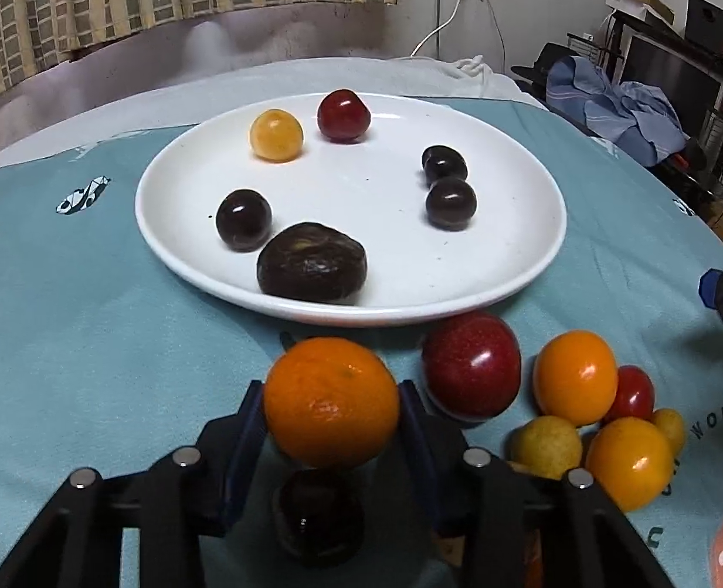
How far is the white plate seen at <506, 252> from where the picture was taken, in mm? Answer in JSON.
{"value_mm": 184}

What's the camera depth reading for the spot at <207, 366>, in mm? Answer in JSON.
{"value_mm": 136}

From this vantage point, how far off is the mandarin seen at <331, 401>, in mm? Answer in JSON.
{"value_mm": 96}

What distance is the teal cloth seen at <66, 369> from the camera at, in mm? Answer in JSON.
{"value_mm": 124}

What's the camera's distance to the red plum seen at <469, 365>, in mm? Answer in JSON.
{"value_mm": 113}

